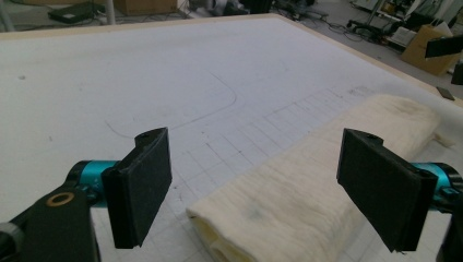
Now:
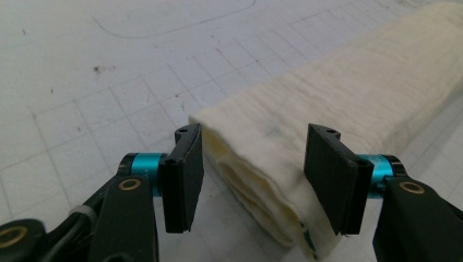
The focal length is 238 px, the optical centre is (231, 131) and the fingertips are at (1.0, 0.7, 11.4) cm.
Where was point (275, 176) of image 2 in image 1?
[255, 252]
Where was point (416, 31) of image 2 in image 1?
[363, 119]
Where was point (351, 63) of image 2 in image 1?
[312, 153]
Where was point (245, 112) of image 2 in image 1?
[230, 201]
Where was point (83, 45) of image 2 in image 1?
[98, 147]
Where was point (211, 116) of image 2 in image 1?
[203, 206]
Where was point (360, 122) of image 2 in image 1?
[322, 202]
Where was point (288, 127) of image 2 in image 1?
[266, 209]
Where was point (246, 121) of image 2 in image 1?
[231, 208]
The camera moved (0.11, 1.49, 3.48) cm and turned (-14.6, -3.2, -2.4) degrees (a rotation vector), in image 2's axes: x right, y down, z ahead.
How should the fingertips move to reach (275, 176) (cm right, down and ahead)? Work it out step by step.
Match in image 1: (255, 252)
Lens distortion: too large to triangulate
Depth ≈ 8.8 cm
Right of the camera = (x - centre x) × depth / focal length = (275 - 231) × 8.8 / 238 = 1.6 cm
Down from the camera = (y - centre y) × depth / focal length = (176 - 131) × 8.8 / 238 = 1.7 cm
From the fingertips = (right, down, depth) - fingertips = (1.6, 1.7, 8.8) - (1.0, 0.7, 11.4) = (0.6, 1.0, -2.6) cm
Would closing now pinch that exact spot? maybe
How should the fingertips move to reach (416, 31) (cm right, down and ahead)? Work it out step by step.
Match in image 1: (363, 119)
Lens distortion: small
With the camera's turn undone = (363, 119) rotated by (14.6, 3.2, 2.4) degrees = (389, 61)
Parallax in y = 61 - 31 = 30 px
Pixels from centre = 61 - 131 = -70 px
Depth = (focal length × move down - pixels from centre × move ahead) / parallax = (238 × 1.49 - (-70) × 3.48) / 30 = (354.62 - (-243.6)) / 30 = 598.22 / 30 = 19.9 cm
Right of the camera ≈ 15.6 cm
Down from the camera ≈ -8.5 cm
From the fingertips = (right, down, depth) - fingertips = (15.6, -8.5, 19.9) - (1.0, 0.7, 11.4) = (14.6, -9.2, 8.5) cm
Would closing now pinch that exact spot? no
